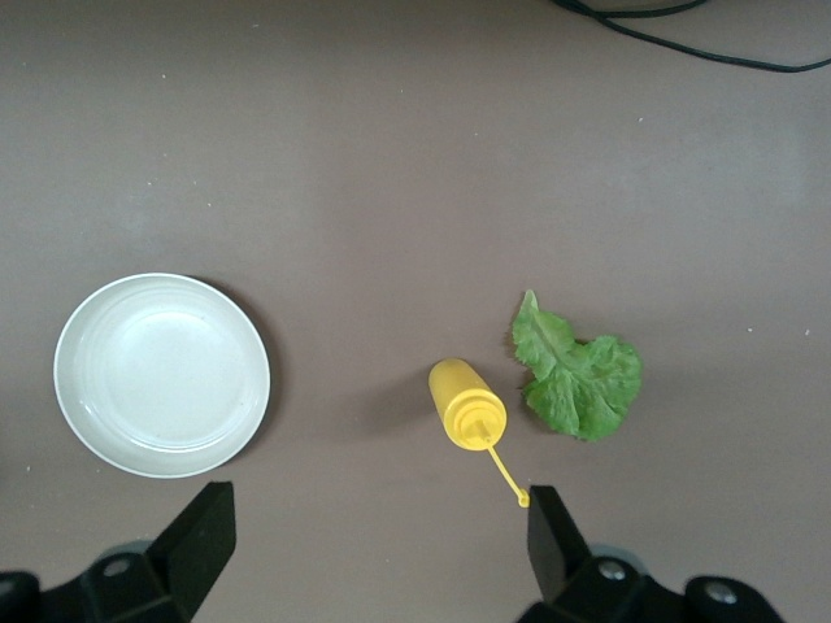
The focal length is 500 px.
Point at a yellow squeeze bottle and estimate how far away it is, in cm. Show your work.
Position in the image: (466, 403)
Edge pixels: (465, 449), (507, 414)
Span in pixels = √((507 − 465)² + (449 − 414)²) = 55 px
True span ≈ 4.1 cm
Depth = focal length × true span ÷ span in pixels = 500 × 4.1 ÷ 55 = 37.3 cm
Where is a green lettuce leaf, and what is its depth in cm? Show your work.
Position in the image: (578, 378)
Edge pixels: (513, 344), (627, 407)
Span in pixels = √((627 − 513)² + (407 − 344)²) = 130 px
True span ≈ 13.9 cm
Depth = focal length × true span ÷ span in pixels = 500 × 13.9 ÷ 130 = 53.5 cm
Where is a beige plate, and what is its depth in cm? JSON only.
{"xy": [161, 373], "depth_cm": 49.1}
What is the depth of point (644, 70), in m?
0.490
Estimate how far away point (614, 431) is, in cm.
53.1
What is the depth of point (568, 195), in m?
0.499
